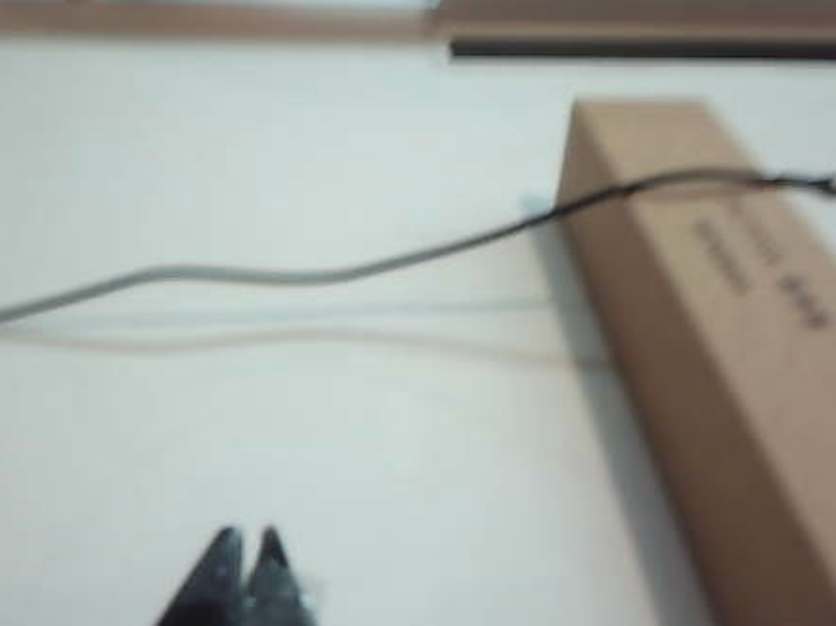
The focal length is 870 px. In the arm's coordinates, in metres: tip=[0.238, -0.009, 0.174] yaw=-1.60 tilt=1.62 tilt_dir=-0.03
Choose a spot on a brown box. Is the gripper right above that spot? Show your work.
Brown box: pixel (748, 362)
Going straight down, the gripper lands: below the picture
Error right in the picture ≈ 0.134 m
Error up in the picture ≈ 0.152 m
Picture right, in the arm's axes = (cos(yaw), sin(yaw)) = (cos(-1.60), sin(-1.60)) = (-0.029, -1.000)
Picture up, in the arm's axes = (-sin(yaw), cos(yaw)) = (1.000, -0.029)
Move = error right × picture right + error up × picture up = 0.134 × (-0.029, -1.000) + 0.152 × (1.000, -0.029) = (0.148, -0.138) m
Target = tip + move = (0.238, -0.009) + (0.148, -0.138) = (0.386, -0.147) m
Length of the move = √(0.148² + (-0.138)²) = 0.202 m
Lined up (within 0.02 m)? 0.202 ≥ 0.02, so no
